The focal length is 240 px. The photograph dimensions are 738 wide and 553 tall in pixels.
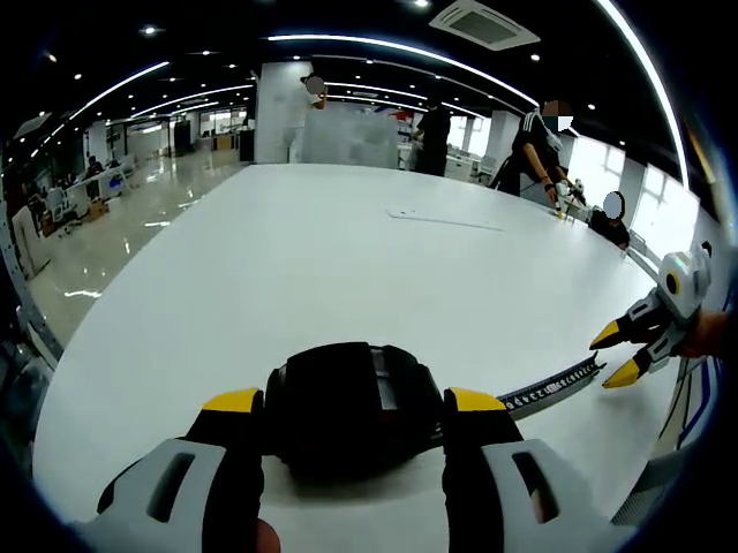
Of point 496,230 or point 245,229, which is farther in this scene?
point 496,230

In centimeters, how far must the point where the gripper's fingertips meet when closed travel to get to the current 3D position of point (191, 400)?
13.4

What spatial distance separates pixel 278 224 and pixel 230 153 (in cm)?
559.7

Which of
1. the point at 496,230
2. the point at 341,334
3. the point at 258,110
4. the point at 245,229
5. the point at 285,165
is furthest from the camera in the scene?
the point at 258,110

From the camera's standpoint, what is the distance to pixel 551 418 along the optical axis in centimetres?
14.2

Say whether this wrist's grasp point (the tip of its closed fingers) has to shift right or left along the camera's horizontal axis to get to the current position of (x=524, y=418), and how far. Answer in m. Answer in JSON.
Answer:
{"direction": "right", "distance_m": 0.129}

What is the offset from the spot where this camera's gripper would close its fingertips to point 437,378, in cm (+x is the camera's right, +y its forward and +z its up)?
(5.6, 6.5, -2.1)

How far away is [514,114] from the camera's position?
12.941 ft

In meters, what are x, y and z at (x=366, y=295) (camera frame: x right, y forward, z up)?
(0.002, 0.259, -0.016)

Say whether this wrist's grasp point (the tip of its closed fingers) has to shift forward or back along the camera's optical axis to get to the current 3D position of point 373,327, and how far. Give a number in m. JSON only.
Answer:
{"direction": "forward", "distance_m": 0.105}

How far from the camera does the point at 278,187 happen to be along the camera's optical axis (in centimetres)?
58.1

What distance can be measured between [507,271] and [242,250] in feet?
1.33

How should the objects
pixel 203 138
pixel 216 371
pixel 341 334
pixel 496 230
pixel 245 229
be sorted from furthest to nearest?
1. pixel 203 138
2. pixel 496 230
3. pixel 245 229
4. pixel 341 334
5. pixel 216 371

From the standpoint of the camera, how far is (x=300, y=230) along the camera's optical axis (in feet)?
1.21

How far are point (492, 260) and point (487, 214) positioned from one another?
1.067ft

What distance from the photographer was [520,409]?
0.15 meters

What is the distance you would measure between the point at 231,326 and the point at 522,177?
1522 mm

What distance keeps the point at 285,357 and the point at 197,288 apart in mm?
144

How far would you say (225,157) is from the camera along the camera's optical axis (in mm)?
4216

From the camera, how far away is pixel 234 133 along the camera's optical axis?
13.837 ft

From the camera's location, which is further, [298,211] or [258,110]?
[258,110]

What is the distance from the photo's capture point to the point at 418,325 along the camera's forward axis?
0.23m

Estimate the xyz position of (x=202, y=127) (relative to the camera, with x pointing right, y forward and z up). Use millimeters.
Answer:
(-3914, 4037, 3701)

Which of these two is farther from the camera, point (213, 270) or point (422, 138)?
point (422, 138)

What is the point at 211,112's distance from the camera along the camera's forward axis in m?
3.94

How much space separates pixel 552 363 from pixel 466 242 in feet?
0.91

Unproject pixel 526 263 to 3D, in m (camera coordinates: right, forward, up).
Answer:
(0.311, 0.393, 0.033)
